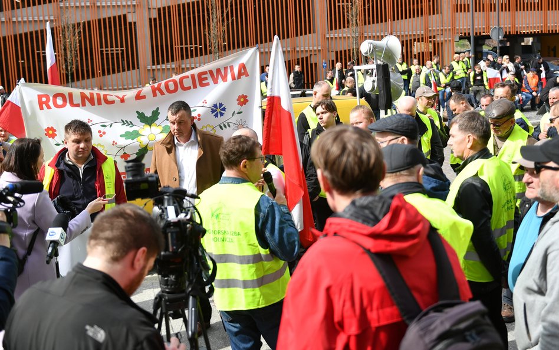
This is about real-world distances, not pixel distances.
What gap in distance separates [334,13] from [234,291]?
92.0ft

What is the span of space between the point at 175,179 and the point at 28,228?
5.48 feet

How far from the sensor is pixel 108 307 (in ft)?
7.24

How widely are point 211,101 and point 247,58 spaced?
60cm

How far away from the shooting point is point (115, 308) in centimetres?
222

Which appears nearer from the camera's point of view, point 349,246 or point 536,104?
point 349,246

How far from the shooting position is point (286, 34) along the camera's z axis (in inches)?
1173

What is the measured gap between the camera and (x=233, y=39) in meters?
29.9

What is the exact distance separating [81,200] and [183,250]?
2.99m

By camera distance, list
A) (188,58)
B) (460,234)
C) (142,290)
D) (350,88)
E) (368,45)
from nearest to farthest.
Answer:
(460,234)
(142,290)
(368,45)
(350,88)
(188,58)

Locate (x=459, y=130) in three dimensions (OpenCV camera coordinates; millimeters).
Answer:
(1262, -315, 4527)

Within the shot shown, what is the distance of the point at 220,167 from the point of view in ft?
19.6

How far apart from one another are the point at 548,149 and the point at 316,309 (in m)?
1.56

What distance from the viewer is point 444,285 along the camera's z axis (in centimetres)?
223

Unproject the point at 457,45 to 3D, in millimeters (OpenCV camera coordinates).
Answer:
(9618, -6987, 34844)

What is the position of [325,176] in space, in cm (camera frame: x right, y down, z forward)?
(16, 1, 229)

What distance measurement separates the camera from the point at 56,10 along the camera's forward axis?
27.5m

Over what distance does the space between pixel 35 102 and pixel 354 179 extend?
17.0 ft

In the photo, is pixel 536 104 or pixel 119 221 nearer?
pixel 119 221

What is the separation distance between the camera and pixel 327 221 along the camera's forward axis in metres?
2.31

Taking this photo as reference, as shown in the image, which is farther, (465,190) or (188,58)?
(188,58)

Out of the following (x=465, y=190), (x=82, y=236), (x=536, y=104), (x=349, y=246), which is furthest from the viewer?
(x=536, y=104)

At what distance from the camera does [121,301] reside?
7.44ft
